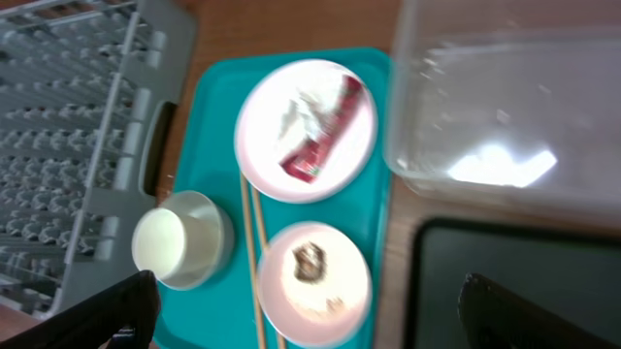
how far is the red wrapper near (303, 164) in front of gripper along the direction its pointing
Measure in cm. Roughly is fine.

28 centimeters.

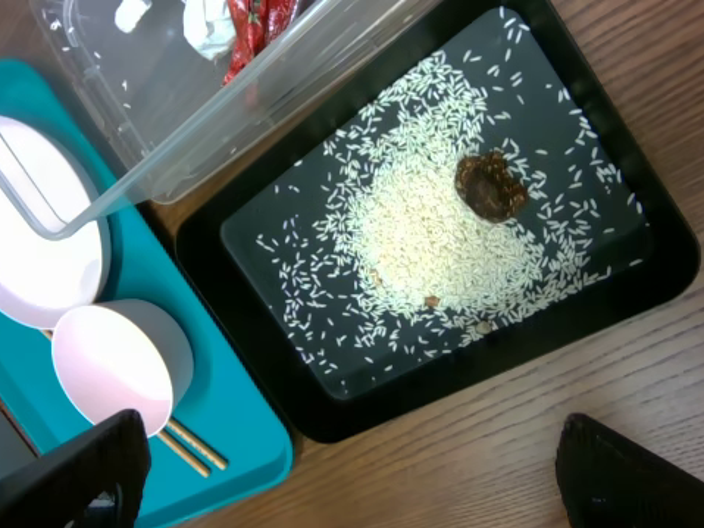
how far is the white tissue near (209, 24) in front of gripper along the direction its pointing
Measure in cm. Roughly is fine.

24 centimeters.

